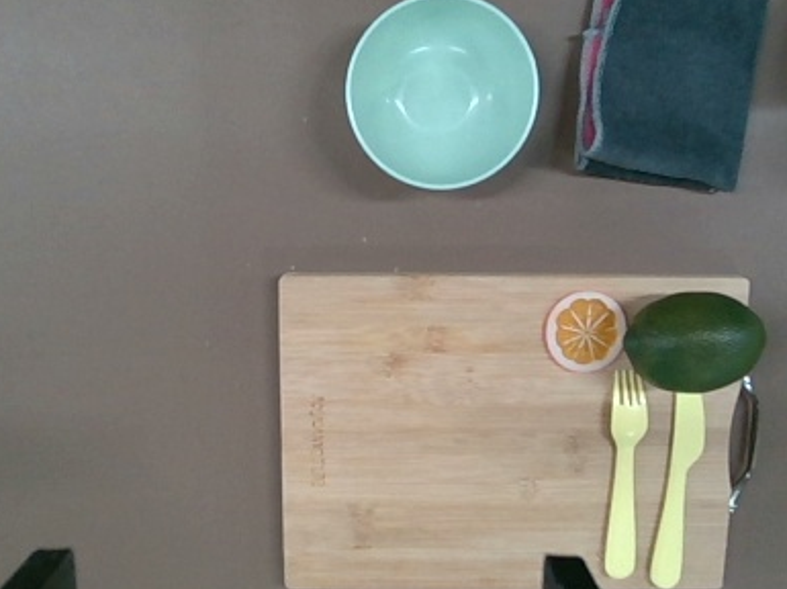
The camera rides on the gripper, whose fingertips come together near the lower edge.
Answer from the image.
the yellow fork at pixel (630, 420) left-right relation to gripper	right
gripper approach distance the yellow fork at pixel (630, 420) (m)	0.388
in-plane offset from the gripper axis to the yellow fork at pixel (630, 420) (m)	right 0.200 and down 0.082
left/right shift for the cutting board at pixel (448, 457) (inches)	right 2.9
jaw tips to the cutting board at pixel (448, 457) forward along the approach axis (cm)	40.2
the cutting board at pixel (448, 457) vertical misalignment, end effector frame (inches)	down 4.4
